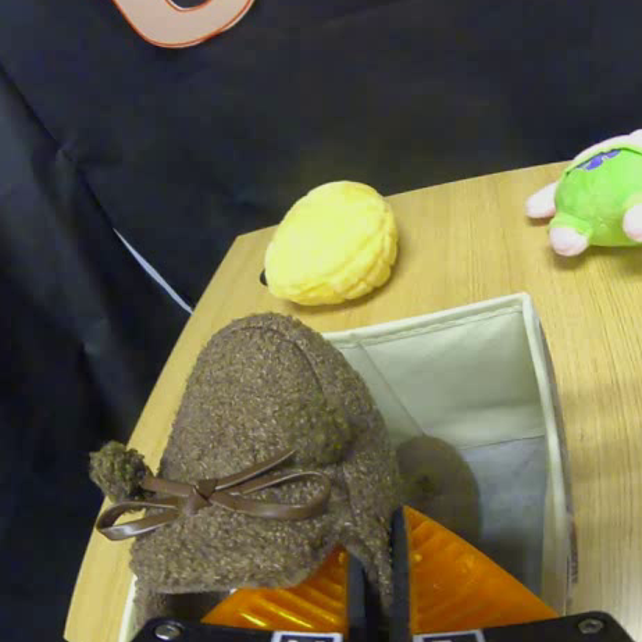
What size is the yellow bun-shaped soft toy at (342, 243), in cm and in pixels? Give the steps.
True size: about 14.3 cm
Endpoints: (270, 243), (396, 243)
Size in the image = 396 - 270 = 126 px
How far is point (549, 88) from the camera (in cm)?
56.3
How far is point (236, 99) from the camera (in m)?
0.66
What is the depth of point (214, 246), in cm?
93.7
